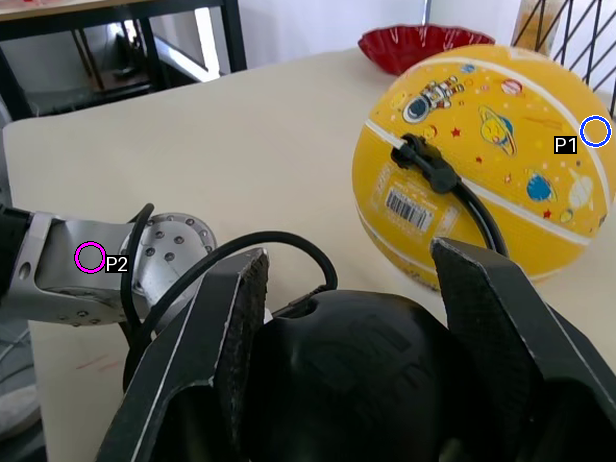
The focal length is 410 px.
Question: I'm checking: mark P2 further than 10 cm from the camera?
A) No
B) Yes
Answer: B

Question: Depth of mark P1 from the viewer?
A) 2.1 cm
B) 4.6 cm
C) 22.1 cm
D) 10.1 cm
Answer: C

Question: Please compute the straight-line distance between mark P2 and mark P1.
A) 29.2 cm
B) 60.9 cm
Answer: A

